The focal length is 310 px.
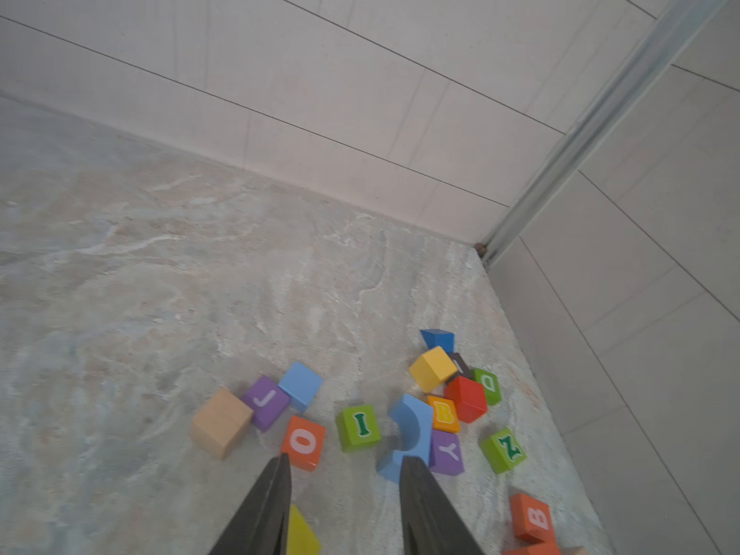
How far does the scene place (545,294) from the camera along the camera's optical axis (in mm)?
520

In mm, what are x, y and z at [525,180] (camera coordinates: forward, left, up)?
(566, -261, 153)

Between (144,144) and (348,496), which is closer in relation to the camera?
(348,496)

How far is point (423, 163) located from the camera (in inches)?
20.92

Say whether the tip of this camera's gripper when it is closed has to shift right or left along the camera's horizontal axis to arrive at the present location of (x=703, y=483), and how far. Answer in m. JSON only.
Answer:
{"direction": "right", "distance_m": 0.316}

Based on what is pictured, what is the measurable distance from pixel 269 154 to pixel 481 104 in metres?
0.326

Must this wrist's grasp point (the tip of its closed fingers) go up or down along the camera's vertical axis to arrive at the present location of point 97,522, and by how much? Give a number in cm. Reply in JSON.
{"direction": "down", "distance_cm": 8.2}

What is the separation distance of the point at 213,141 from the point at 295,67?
162 millimetres

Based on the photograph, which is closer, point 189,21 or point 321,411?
point 321,411

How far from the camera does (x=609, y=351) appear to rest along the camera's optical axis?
414mm

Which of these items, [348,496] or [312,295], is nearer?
[348,496]

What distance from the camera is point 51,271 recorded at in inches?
9.83

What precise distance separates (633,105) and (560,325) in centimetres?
29.5

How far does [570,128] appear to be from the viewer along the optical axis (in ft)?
1.699

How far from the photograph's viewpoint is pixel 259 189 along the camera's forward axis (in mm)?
452

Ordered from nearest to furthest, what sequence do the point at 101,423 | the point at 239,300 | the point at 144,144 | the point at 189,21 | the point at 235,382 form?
the point at 101,423
the point at 235,382
the point at 239,300
the point at 189,21
the point at 144,144

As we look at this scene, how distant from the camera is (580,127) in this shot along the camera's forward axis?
51.1 centimetres

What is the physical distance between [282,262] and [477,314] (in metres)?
0.284

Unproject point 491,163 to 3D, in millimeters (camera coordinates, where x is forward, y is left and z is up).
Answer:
(541, -196, 173)

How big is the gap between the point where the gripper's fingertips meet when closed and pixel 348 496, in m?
0.175

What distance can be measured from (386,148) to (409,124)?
46 mm

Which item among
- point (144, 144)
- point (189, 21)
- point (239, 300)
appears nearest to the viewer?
point (239, 300)

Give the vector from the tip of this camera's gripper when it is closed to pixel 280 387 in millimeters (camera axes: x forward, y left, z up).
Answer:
(161, 68, -31)

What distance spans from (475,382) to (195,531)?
267 millimetres

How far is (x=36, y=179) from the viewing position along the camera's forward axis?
1.001ft

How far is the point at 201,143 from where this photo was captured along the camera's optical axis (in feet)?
1.545

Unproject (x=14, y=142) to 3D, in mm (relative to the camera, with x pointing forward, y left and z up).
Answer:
(325, 404, 144)
